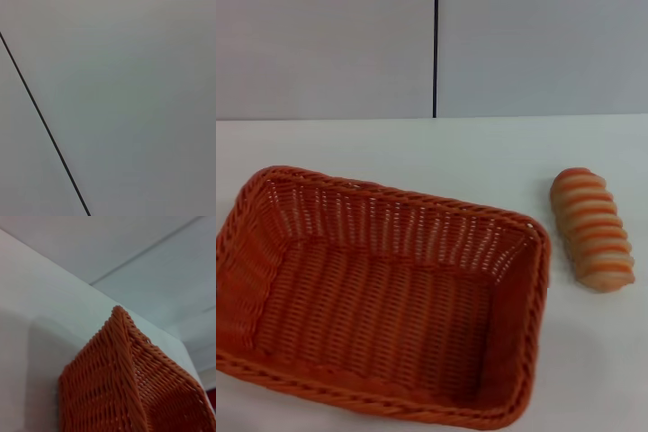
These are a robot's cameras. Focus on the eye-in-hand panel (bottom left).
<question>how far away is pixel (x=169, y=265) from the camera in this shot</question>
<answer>Around 0.49 m.</answer>
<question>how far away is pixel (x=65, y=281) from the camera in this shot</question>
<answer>Around 0.44 m.</answer>
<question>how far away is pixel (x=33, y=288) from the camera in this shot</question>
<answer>Around 0.38 m.</answer>
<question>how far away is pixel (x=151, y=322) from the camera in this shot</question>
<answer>Around 0.67 m.</answer>
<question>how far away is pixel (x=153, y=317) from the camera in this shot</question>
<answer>Around 0.64 m.</answer>
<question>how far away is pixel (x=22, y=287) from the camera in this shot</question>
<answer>Around 0.36 m.</answer>
